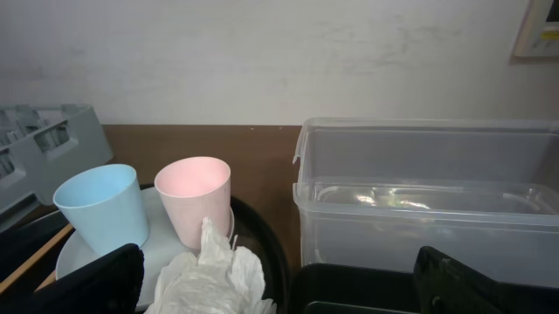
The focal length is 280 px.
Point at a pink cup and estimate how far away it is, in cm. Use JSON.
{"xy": [193, 181], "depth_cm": 33.1}
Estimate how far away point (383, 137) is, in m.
0.375
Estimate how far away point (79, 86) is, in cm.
65.3
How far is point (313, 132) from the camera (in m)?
0.378
